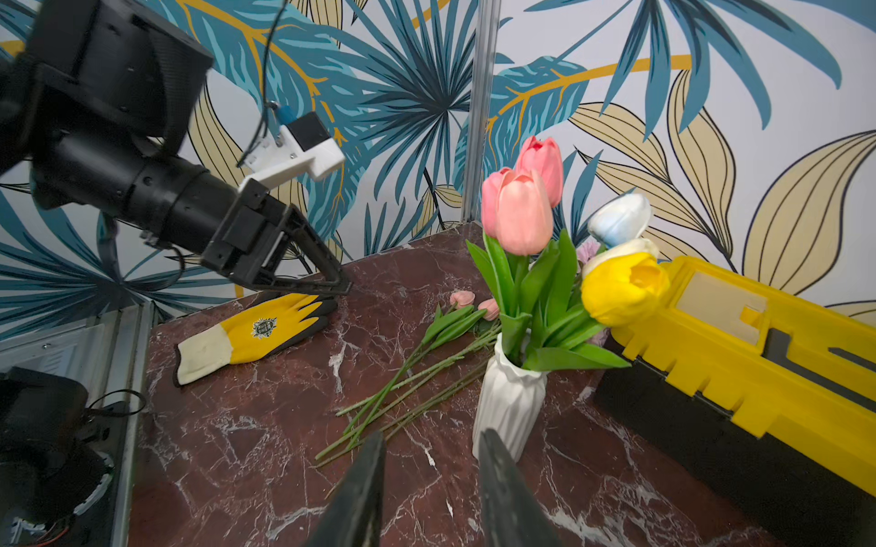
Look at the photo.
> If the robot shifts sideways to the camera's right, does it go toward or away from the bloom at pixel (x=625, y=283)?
toward
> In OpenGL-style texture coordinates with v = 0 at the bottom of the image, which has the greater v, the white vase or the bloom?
the bloom
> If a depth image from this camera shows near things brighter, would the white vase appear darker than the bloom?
yes
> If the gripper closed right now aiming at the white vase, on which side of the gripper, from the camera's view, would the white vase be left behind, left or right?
right
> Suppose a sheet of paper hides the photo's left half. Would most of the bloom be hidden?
no
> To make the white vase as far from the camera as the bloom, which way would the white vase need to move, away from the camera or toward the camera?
toward the camera
